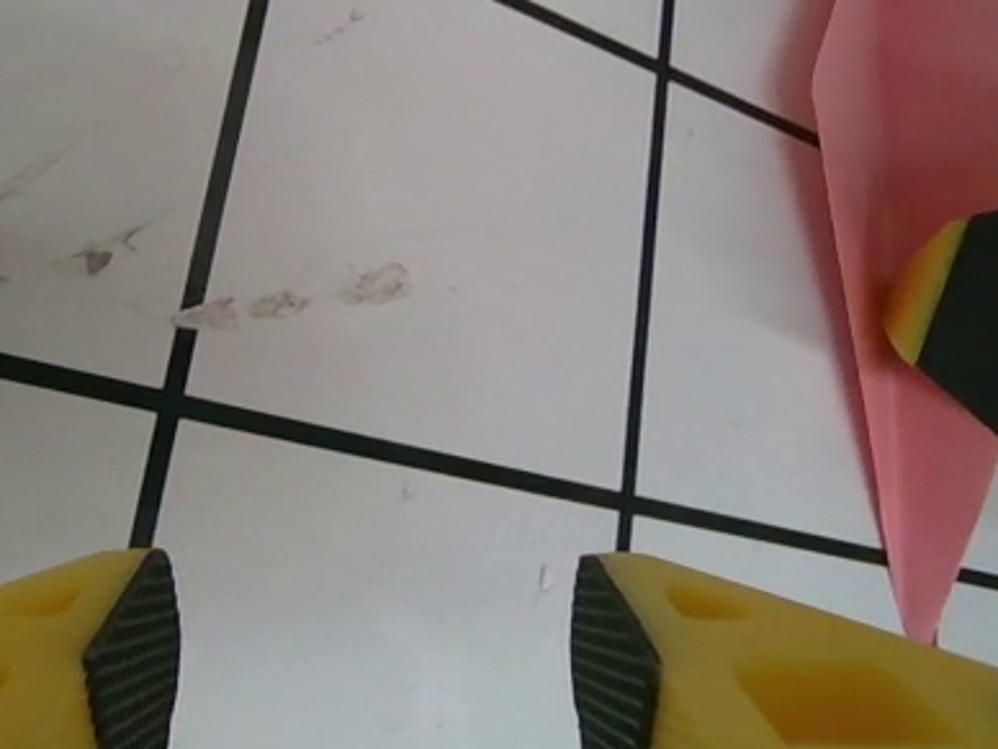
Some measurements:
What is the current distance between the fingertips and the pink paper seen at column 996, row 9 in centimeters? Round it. 26 cm
